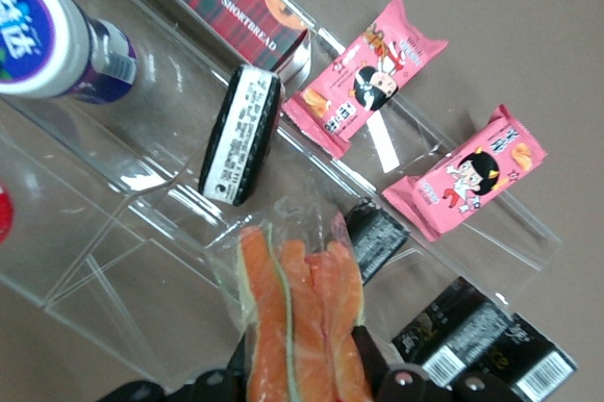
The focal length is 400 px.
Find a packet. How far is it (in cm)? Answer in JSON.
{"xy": [380, 61], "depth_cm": 28.9}
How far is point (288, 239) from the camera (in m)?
0.175
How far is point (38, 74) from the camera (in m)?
0.175
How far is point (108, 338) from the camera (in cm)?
36.4
